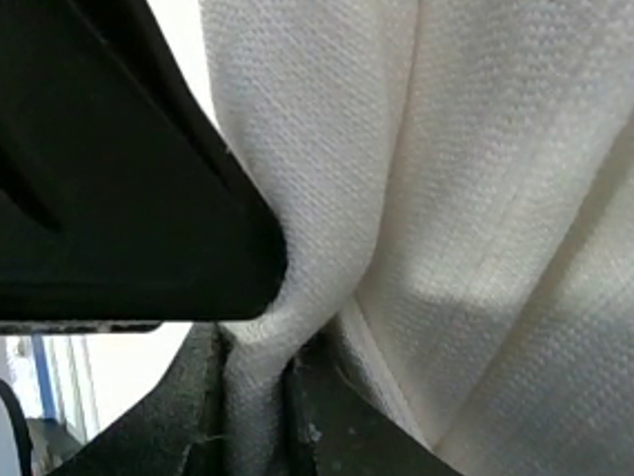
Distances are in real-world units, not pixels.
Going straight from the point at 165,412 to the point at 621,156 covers 59 millimetres.
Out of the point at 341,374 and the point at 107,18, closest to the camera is the point at 107,18.
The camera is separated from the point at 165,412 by 103 millimetres.
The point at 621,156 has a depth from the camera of 91 millimetres.
